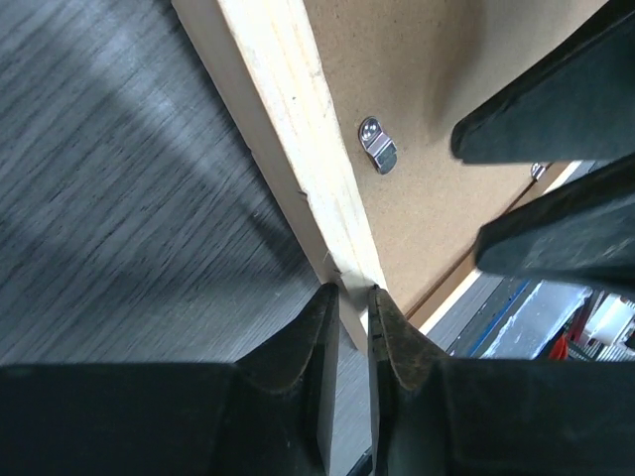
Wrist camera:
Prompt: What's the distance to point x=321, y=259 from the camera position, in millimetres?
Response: 128

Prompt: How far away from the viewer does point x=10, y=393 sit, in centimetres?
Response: 3.4

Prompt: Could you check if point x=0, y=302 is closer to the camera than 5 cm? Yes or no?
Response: no

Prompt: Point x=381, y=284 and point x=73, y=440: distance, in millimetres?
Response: 123

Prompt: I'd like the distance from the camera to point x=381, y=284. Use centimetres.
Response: 14.8

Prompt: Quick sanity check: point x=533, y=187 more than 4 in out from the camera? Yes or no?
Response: yes

